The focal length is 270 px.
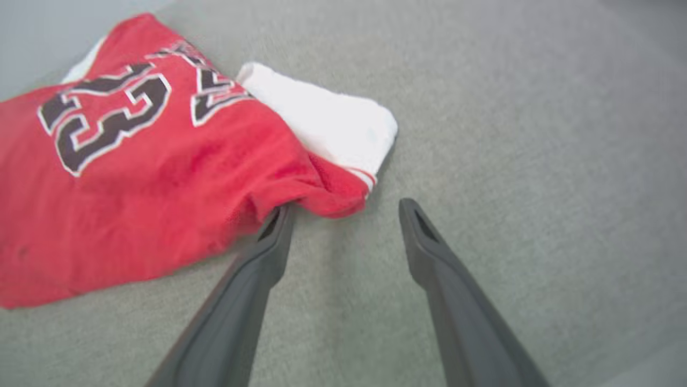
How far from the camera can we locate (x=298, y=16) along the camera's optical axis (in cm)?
23.3

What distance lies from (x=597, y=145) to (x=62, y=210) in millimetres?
306

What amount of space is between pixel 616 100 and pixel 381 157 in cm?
14.1

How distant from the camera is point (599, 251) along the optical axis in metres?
0.119

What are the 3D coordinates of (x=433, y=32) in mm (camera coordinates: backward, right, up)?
(-197, 70, 120)

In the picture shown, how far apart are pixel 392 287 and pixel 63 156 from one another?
0.661 feet

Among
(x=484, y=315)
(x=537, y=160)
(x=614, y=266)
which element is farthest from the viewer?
(x=537, y=160)

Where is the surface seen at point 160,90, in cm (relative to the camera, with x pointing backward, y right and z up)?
(-15.2, -10.7, 5.9)

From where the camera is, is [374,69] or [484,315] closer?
[484,315]

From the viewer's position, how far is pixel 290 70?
20.3cm

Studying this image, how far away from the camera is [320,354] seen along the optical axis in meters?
0.132

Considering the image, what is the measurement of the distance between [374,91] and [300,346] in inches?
6.47

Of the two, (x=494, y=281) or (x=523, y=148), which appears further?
(x=523, y=148)

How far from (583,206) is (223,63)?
0.270 metres

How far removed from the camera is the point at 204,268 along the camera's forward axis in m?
0.156

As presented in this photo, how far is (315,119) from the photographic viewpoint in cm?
17.1

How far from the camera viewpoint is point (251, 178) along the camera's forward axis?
0.414ft

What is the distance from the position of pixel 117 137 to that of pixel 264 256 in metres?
0.127

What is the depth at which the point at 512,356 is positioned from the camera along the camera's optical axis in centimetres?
5.4

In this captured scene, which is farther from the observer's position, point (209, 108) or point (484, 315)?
point (209, 108)

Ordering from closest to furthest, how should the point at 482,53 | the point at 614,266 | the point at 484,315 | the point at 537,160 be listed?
the point at 484,315 → the point at 614,266 → the point at 537,160 → the point at 482,53

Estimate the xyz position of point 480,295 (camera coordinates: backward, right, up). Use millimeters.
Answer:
(-66, 36, -27)

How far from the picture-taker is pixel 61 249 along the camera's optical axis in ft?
0.486
